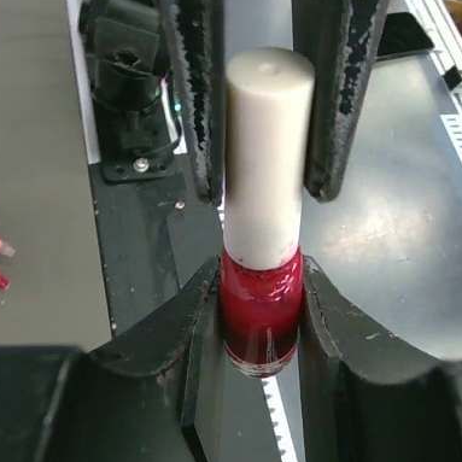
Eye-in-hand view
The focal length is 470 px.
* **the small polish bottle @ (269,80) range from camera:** 7.3 centimeters
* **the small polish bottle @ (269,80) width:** 1.5 centimeters
